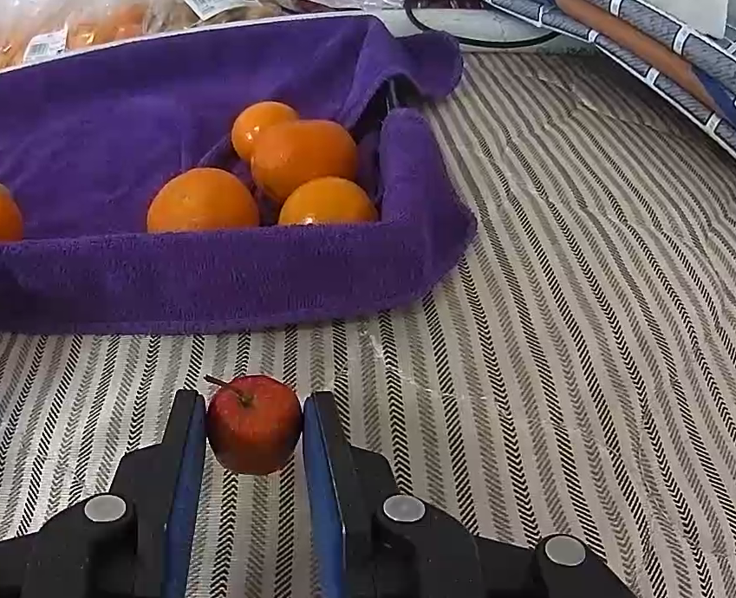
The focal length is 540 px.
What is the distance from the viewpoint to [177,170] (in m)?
0.235

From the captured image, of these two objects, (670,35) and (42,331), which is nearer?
(42,331)

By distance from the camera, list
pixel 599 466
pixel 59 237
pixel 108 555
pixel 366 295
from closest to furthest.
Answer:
pixel 108 555, pixel 599 466, pixel 366 295, pixel 59 237

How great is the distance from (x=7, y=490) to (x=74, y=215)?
0.138m

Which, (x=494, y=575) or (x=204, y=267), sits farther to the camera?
(x=204, y=267)

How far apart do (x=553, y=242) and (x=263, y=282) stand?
115mm

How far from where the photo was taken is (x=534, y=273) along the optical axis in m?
0.192

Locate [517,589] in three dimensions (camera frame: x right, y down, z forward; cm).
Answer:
(2.4, 4.3, 6.9)

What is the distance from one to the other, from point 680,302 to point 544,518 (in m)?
0.102

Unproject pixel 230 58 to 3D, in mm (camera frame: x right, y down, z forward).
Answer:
(-80, -148, 296)

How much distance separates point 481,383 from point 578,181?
122 millimetres

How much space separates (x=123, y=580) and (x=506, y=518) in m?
0.101

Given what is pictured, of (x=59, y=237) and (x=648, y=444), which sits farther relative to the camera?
(x=59, y=237)

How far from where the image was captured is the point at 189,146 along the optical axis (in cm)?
24.0

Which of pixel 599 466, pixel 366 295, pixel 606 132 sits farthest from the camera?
pixel 606 132

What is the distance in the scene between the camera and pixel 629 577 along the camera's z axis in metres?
0.117

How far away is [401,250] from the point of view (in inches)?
6.36

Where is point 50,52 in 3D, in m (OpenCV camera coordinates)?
(-0.259, -0.210, 0.356)

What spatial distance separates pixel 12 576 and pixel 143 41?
0.332 meters

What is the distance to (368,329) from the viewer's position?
0.581 ft

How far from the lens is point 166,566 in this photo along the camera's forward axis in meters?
0.066

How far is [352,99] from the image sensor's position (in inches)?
9.21

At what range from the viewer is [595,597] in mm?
62
